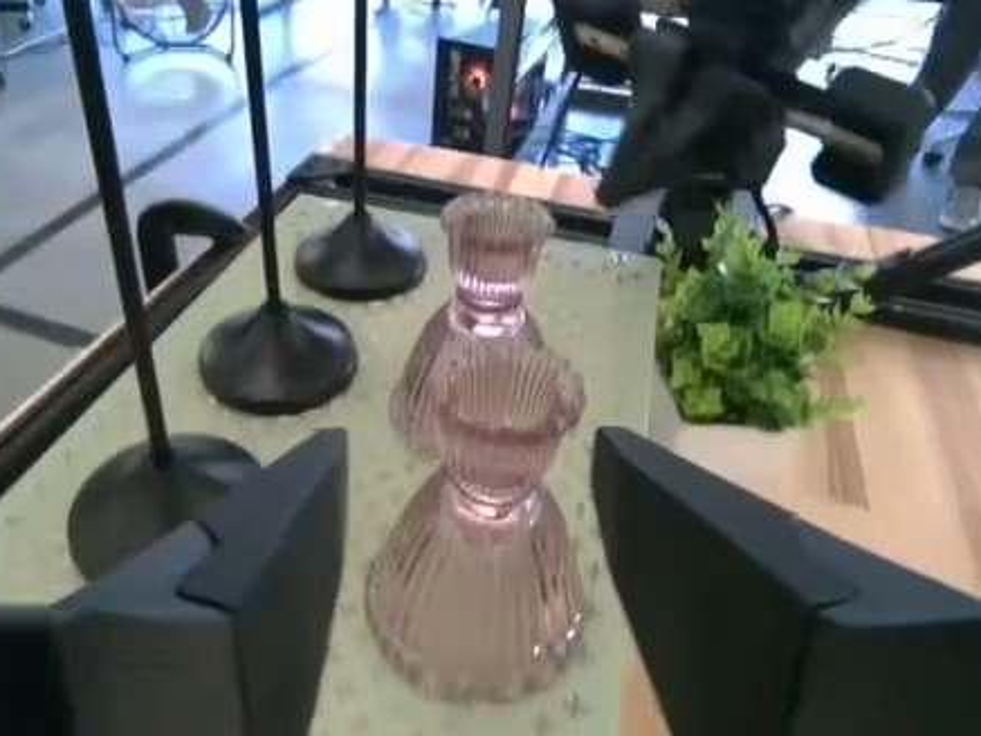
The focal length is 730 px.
[INFO] the plant L-R distance from jaws (centimetres): right: 16.8
[INFO] the black stem located at <147, 364> lateral position vs fingertips (centimetres): left: 9.0
